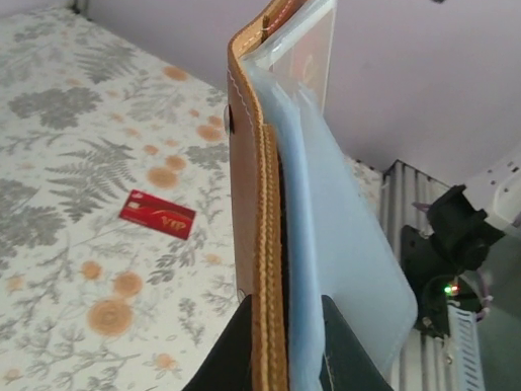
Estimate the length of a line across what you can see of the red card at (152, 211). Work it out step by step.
Actual size ≈ 8.4 cm
Opposite edges: (126, 202), (191, 226)
Size in the image = √((191 − 126)² + (226 − 202)²) = 69 px
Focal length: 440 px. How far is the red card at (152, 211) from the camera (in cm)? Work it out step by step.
Distance from the camera = focal length × actual size / size in the image = 440 × 8.4 / 69 = 53.6 cm
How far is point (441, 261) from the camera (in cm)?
59.0
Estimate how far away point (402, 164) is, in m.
0.905
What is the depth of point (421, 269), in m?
0.612
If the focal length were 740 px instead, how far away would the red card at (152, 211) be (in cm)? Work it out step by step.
Distance from the camera = focal length × actual size / size in the image = 740 × 8.4 / 69 = 90.1 cm
